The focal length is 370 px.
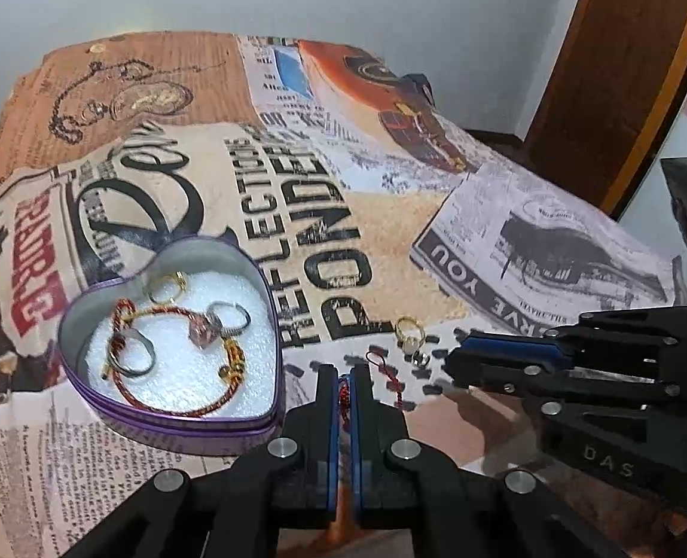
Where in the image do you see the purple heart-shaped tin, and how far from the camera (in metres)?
(106, 395), 0.117 metres

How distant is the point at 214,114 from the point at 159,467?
1.418 ft

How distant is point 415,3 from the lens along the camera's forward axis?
122.7 centimetres

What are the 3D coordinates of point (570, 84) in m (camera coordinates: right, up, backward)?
(1.250, 1.086, -1.539)

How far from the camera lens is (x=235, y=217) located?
22.4 centimetres

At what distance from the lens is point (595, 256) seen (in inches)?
10.31

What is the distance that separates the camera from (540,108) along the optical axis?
1780 mm

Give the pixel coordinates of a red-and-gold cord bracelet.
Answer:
(178, 371)

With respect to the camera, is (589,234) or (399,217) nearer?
(399,217)

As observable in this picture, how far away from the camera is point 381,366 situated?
0.189 m

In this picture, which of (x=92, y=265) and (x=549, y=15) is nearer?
(x=92, y=265)

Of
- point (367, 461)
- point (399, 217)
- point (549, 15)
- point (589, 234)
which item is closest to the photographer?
point (367, 461)

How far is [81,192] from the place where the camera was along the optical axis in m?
0.206

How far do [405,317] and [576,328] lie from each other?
10.0 cm

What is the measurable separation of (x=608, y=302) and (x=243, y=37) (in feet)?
2.541

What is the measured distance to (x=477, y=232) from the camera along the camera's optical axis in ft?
0.925

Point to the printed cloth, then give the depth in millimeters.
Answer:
(393, 234), 247 millimeters

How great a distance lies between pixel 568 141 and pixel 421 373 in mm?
2074

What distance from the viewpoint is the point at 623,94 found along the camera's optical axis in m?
1.248

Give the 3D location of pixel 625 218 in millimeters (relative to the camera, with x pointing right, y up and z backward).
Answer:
(954, 209, -963)
